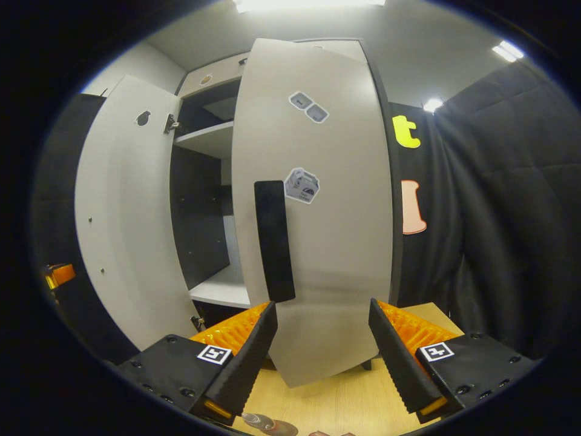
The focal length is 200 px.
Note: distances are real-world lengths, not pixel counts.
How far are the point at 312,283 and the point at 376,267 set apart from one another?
12.1cm

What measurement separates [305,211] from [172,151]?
0.452 meters

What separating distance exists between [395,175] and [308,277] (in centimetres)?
25.7

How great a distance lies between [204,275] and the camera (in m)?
0.611

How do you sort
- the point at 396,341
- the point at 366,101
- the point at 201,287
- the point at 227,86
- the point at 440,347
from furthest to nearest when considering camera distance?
the point at 201,287, the point at 227,86, the point at 366,101, the point at 396,341, the point at 440,347

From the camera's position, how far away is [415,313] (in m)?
0.659

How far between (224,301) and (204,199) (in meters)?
0.415

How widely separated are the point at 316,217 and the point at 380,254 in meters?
0.139

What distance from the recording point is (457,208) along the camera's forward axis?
0.761 meters

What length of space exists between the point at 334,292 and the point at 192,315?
0.454m

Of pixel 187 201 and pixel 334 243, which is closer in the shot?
pixel 334 243

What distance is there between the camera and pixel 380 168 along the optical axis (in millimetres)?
296

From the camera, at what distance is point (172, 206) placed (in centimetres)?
48.5

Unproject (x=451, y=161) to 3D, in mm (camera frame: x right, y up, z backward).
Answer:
(918, 393, -784)

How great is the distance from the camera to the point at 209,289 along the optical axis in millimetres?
526

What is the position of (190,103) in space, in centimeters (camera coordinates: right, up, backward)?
(-33.9, 41.0, -45.2)

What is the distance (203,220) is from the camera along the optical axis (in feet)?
2.138

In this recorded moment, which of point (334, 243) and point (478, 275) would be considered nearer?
point (334, 243)

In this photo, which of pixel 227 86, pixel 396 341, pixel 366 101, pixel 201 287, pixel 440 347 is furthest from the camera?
pixel 201 287

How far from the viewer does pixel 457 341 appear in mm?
46

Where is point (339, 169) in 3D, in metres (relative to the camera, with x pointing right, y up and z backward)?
(0.081, 0.093, -0.307)

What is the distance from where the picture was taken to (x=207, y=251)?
657 millimetres

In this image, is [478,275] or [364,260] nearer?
[364,260]
